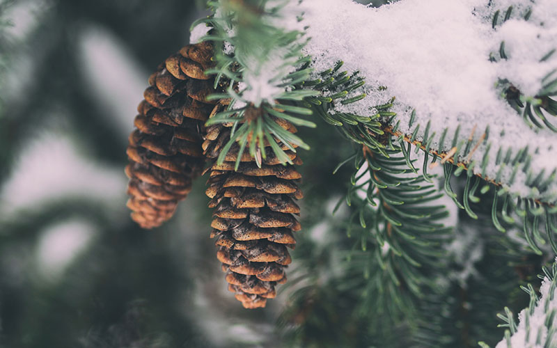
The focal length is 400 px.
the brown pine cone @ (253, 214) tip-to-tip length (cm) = 10.0
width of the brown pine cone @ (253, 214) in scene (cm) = 4.1
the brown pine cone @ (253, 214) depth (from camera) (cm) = 18.8
